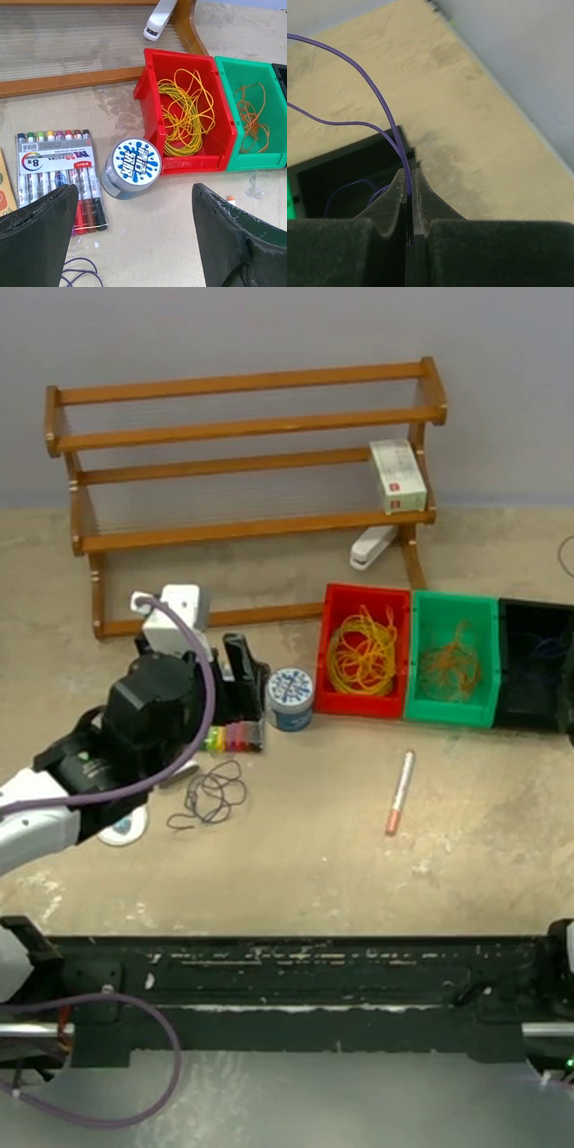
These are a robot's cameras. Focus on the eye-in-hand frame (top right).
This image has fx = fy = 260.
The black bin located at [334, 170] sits 260 millimeters from the camera.
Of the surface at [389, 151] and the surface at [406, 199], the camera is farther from the surface at [389, 151].
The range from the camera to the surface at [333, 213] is 294 millimeters.
